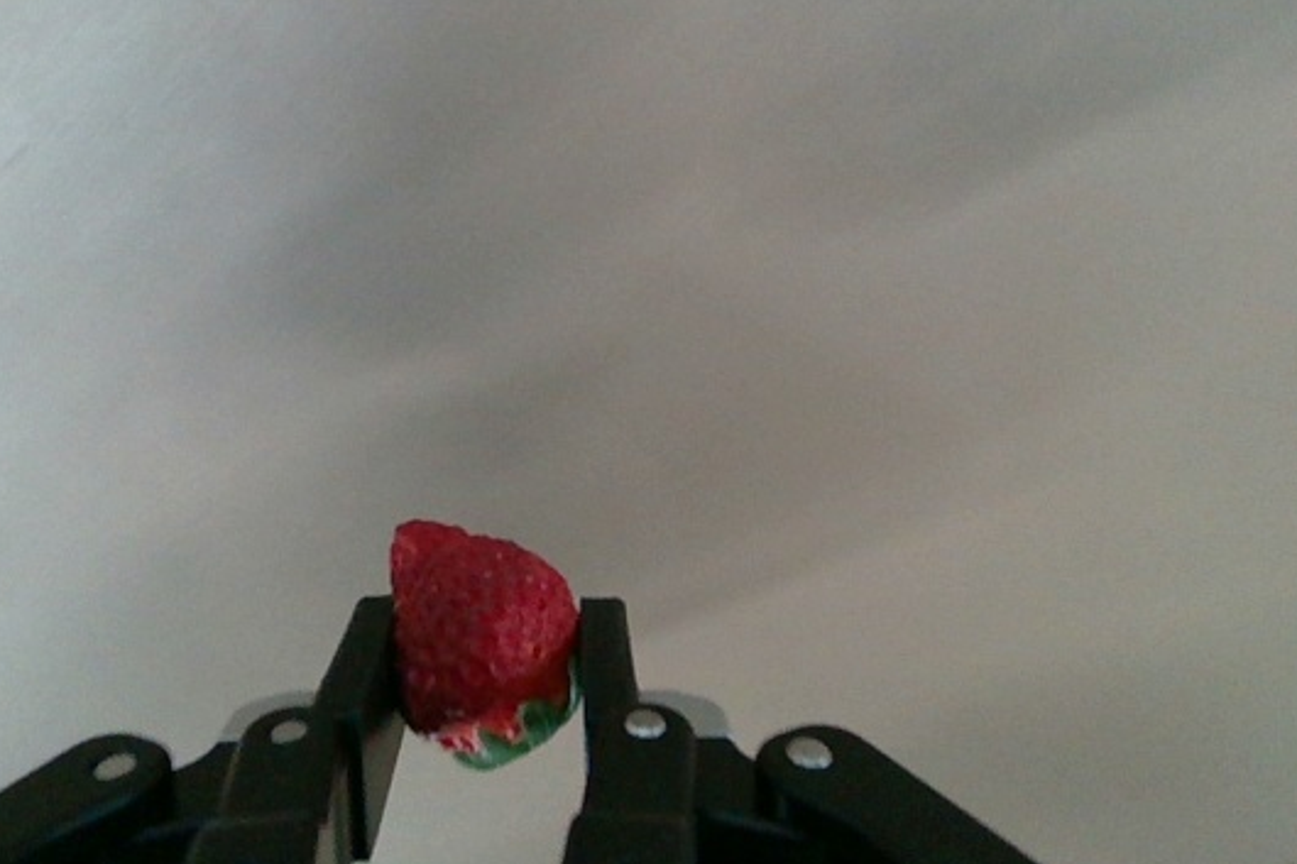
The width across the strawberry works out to 2.7 centimeters.
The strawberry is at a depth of 14.2 centimeters.
